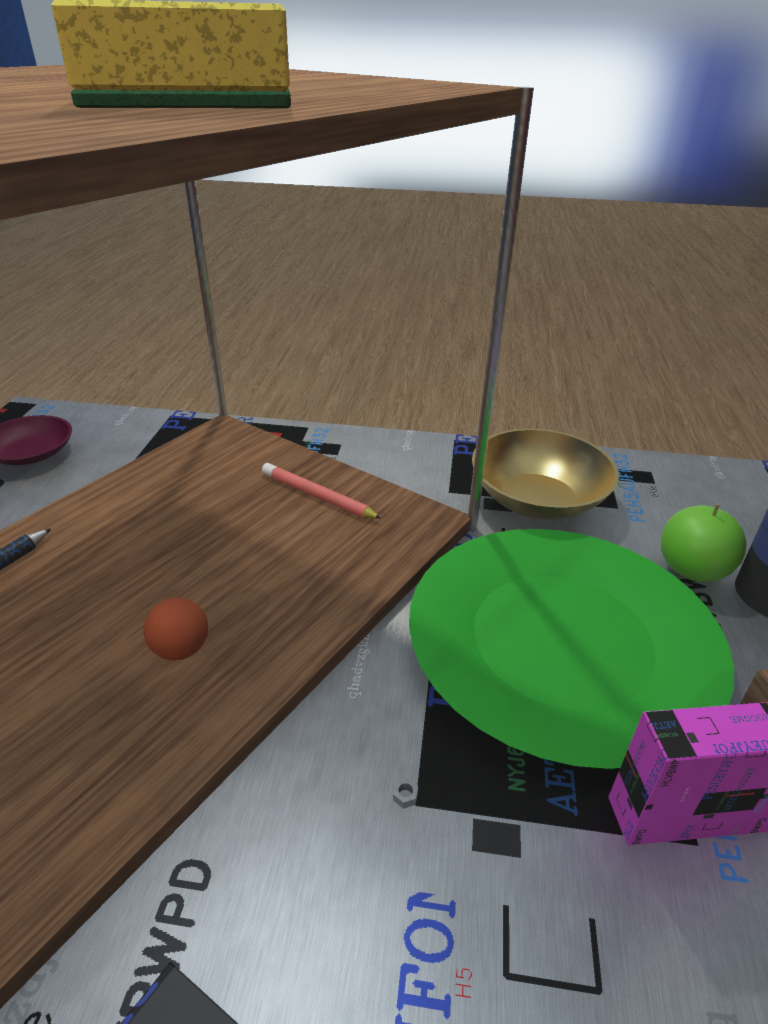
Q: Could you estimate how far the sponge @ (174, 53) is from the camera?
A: ~26.2 centimetres
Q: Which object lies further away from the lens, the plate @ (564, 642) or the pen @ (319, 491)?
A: The pen
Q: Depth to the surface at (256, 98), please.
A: ~27.5 centimetres
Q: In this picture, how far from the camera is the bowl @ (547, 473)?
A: ~63.2 centimetres
